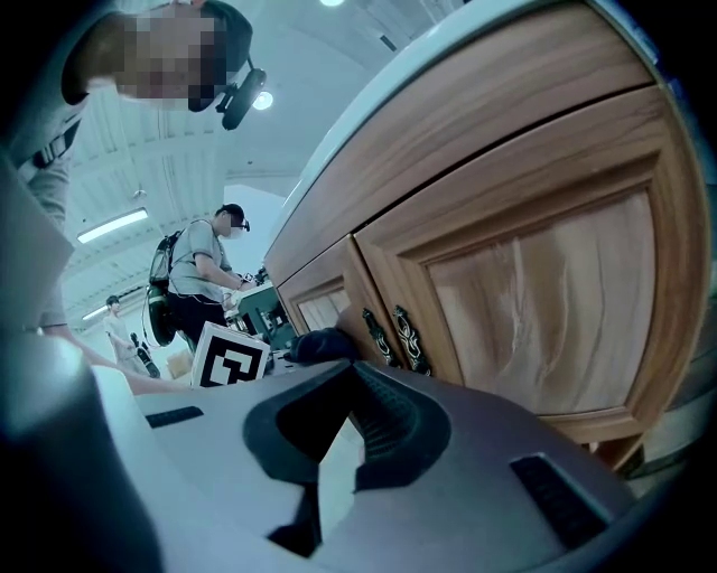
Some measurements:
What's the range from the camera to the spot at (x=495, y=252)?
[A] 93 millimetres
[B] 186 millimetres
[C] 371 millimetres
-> [A] 93 millimetres
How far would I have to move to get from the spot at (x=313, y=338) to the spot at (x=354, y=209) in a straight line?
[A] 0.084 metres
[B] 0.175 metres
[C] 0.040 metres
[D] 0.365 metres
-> [B] 0.175 metres
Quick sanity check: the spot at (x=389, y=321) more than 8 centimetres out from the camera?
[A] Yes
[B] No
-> [A] Yes
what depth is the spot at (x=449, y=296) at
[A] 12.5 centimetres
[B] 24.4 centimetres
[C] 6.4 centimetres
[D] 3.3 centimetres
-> [A] 12.5 centimetres
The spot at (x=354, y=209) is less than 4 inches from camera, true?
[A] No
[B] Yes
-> [A] No
